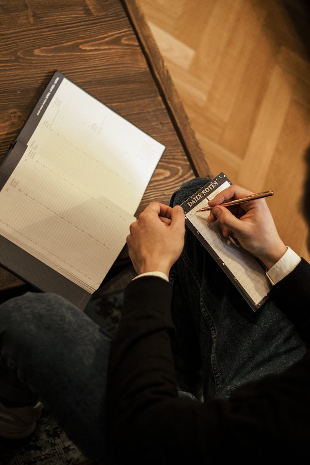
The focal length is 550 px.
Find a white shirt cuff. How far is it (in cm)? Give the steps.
Pixel: (283, 266)
Edges: (269, 280), (295, 253)
Apparent size = √((295 − 269)² + (280 − 253)²) = 37 px
Physical size ≈ 5.4 cm
Distance = focal length × physical size / apparent size = 550 × 5.4 / 37 = 80.3 cm
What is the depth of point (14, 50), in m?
0.87
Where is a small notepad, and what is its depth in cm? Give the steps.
Pixel: (226, 246)
Edges: (194, 193), (261, 304)
Apparent size = √((261 − 194)² + (304 − 193)²) = 130 px
Physical size ≈ 19.1 cm
Distance = focal length × physical size / apparent size = 550 × 19.1 / 130 = 80.8 cm
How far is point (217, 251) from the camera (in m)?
0.81
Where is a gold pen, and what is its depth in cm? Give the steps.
Pixel: (239, 200)
Edges: (198, 211), (272, 192)
Apparent size = √((272 − 198)² + (211 − 192)²) = 76 px
Physical size ≈ 10.9 cm
Distance = focal length × physical size / apparent size = 550 × 10.9 / 76 = 78.9 cm
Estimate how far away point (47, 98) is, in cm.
85.1
